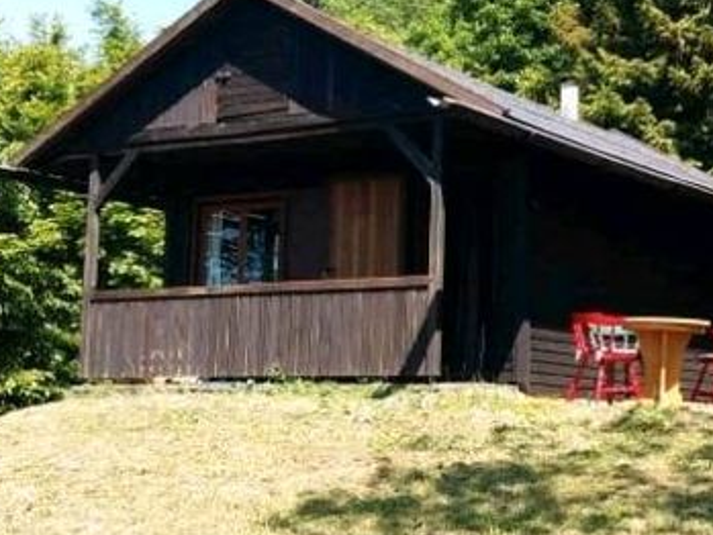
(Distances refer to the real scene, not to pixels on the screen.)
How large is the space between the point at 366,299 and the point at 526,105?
4363 millimetres

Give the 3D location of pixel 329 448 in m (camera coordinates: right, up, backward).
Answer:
(-0.23, -1.64, -12.42)

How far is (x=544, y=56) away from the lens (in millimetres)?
36368

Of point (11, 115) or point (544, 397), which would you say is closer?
point (544, 397)

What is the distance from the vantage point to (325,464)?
38.6 ft

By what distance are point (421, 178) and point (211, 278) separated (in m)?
3.76

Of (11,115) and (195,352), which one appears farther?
(11,115)

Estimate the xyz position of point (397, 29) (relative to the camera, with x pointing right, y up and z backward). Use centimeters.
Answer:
(150, 853, -4905)

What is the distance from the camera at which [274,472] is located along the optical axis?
38.0 ft

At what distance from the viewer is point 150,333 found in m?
17.6

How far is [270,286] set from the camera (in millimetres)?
16590

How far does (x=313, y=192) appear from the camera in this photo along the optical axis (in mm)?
18609

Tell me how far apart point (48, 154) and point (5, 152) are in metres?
4.69

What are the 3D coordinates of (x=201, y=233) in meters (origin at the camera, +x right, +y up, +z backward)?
(-2.20, 0.48, -19.85)

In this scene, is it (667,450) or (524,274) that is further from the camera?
(524,274)

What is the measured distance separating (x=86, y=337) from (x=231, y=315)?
2.32 m

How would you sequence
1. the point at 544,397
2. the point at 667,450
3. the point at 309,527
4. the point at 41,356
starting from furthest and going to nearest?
the point at 41,356 > the point at 544,397 > the point at 667,450 > the point at 309,527

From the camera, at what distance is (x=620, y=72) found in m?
30.6

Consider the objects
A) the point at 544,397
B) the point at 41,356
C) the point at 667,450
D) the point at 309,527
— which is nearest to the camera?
the point at 309,527

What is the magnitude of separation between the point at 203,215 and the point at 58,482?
27.8 feet

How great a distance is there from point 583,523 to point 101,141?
11500mm

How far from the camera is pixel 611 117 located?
3018cm

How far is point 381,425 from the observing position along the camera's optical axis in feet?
43.8
